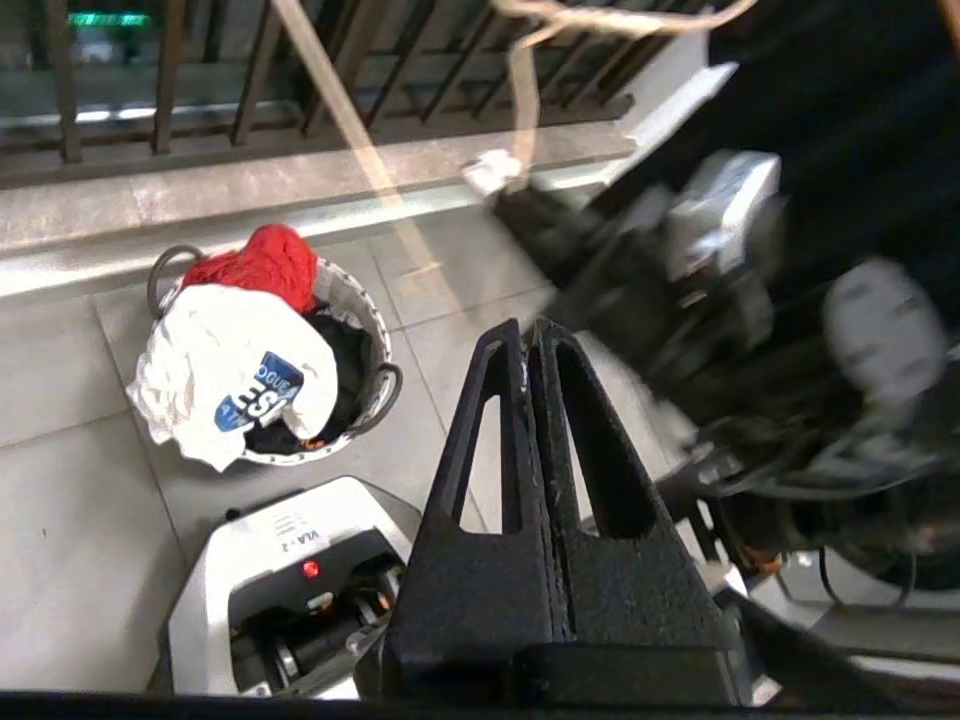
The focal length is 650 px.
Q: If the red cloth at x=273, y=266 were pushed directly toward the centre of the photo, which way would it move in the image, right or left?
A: right
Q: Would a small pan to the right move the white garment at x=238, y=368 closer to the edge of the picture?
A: yes
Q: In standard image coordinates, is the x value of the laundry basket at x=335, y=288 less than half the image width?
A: yes
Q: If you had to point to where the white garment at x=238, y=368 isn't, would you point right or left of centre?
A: right
